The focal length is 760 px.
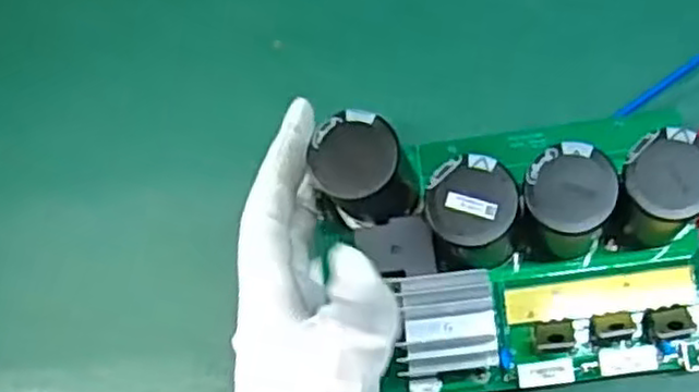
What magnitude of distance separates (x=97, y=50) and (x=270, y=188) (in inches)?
6.88

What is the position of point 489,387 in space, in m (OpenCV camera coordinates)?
(0.059, 0.080, 0.307)

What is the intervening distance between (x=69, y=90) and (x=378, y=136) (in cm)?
22.1

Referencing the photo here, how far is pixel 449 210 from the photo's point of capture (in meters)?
0.28

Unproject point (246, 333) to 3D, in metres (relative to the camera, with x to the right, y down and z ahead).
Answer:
(-0.037, 0.052, 0.290)

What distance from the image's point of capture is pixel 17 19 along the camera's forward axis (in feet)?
1.50

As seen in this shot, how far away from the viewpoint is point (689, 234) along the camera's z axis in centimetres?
30.4

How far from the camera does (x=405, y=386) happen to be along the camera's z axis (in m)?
0.31

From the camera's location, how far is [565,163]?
10.61 inches

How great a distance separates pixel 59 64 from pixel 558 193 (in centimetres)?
29.3

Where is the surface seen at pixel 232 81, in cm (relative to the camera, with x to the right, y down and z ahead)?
(-5.5, -5.6, 41.0)

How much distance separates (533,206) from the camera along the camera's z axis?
269 millimetres

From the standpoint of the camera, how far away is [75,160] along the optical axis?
1.457 feet

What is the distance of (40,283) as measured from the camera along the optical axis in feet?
1.47

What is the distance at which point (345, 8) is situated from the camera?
1.282ft

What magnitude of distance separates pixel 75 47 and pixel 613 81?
279 mm
